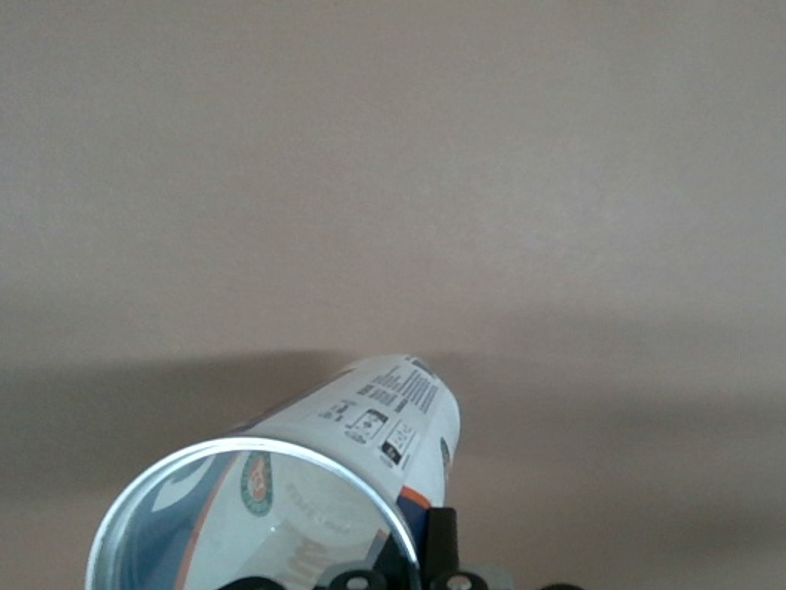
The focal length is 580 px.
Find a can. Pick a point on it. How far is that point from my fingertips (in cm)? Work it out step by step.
Where the fingertips would meet: pixel (425, 564), depth: about 16.4 cm
Can: pixel (302, 492), depth: about 21.3 cm
Ahead = object depth - fingertip depth = 21.3 - 16.4 = 4.9 cm
Right of the fingertips: about -4.8 cm
Down from the fingertips: about -0.8 cm
Total distance = sqrt(ahead^2 + right^2 + down^2) = sqrt(4.9^2 + (-4.8)^2 + (-0.8)^2) = 6.9 cm
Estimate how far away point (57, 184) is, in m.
0.325
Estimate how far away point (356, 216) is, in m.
0.378
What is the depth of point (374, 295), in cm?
38.9
